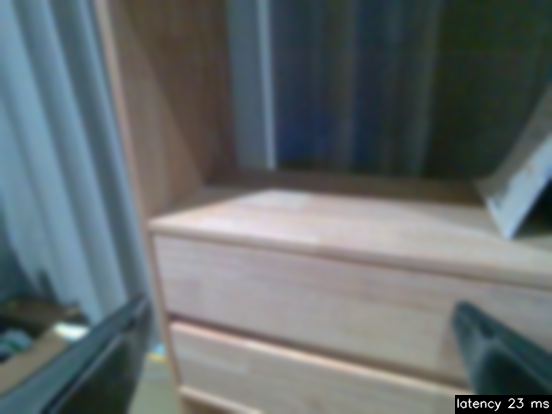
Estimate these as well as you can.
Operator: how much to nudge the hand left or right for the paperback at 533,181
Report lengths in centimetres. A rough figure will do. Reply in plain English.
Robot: Should be 27 centimeters right.
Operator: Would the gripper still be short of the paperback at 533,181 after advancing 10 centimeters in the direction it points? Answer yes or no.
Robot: Yes
